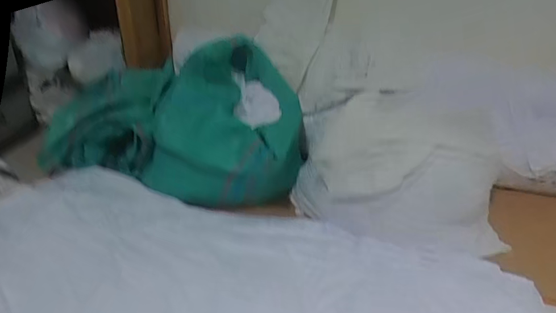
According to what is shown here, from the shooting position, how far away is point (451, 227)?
126.9 cm

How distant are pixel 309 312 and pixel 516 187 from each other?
2.799 ft

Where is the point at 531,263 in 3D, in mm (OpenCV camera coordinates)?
(743, 314, 1276)

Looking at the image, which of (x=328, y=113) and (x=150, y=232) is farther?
(x=328, y=113)

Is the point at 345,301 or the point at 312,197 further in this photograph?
the point at 312,197

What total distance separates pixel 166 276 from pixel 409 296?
2.152 ft

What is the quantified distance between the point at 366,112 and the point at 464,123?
0.273m

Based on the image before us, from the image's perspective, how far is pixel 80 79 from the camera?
5.555 feet

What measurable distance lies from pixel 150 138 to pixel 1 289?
0.545 metres

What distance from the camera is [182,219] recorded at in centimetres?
134.4

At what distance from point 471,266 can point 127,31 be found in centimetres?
138.5

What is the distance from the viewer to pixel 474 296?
1.178 m

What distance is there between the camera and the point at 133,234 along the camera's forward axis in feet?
4.161

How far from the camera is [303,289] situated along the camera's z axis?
46.97 inches

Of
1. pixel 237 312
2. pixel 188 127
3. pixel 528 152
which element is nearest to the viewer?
pixel 237 312

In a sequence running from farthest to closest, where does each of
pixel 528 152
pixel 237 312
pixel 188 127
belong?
1. pixel 528 152
2. pixel 188 127
3. pixel 237 312

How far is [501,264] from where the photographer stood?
1309 mm

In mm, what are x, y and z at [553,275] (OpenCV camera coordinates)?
(793, 341, 1255)

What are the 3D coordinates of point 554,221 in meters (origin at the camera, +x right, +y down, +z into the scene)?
(0.927, 0.218, 1.462)

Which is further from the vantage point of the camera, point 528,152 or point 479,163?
point 528,152

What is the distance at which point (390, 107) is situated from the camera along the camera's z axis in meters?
1.227

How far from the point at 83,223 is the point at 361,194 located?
832mm

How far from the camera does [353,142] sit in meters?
1.191
